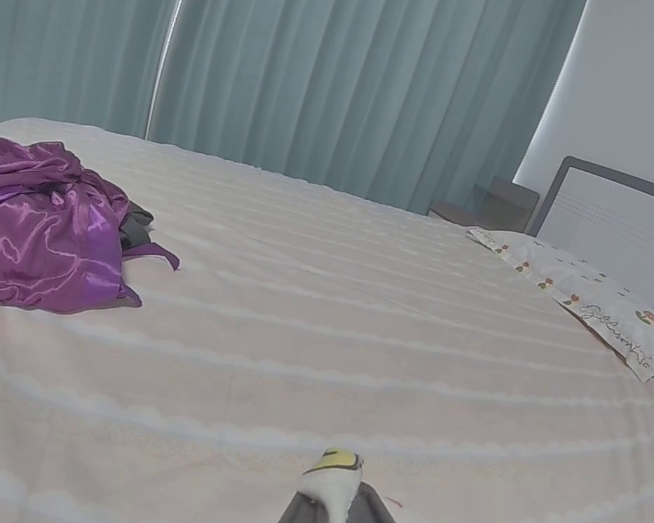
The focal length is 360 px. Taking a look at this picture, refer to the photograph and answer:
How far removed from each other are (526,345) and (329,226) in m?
0.452

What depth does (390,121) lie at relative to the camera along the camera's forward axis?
4.802ft

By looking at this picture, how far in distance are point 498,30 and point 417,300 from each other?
1.499 m

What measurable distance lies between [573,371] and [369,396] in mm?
398

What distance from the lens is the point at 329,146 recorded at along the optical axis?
4.819 ft

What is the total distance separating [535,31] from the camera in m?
1.377

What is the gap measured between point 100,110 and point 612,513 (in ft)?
5.667

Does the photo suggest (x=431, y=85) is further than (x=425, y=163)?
No

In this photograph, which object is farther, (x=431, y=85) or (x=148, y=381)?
(x=431, y=85)

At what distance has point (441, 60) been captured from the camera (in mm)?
1397

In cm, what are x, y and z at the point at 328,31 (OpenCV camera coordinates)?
(0.2, -89.0, 128.9)

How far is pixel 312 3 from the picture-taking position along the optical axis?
4.033 ft

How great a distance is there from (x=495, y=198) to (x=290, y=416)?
5.381 ft

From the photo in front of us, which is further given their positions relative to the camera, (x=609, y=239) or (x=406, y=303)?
(x=609, y=239)

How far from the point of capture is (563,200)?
1.297 metres

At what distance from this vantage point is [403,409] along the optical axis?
0.978 ft

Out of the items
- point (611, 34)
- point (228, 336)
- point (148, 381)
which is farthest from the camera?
point (611, 34)

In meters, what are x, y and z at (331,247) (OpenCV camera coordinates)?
(0.008, -0.026, 0.644)

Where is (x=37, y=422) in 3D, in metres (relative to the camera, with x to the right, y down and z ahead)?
(-0.179, 0.094, 0.173)

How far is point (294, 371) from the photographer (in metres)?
0.303

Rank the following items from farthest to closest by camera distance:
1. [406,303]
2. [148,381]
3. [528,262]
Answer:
[528,262], [406,303], [148,381]

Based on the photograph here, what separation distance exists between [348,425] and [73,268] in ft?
0.875

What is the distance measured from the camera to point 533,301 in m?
0.759
